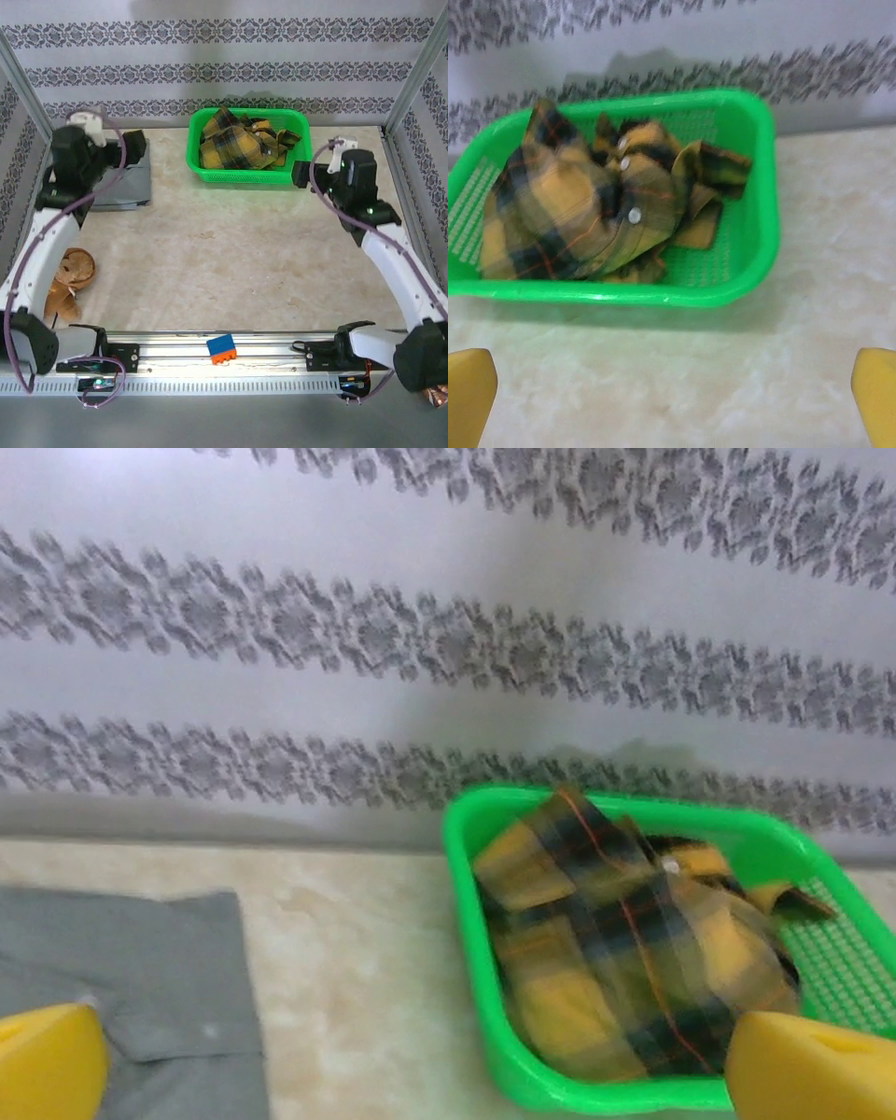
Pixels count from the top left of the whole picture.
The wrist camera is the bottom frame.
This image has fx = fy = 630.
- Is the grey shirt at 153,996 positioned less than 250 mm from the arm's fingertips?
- no
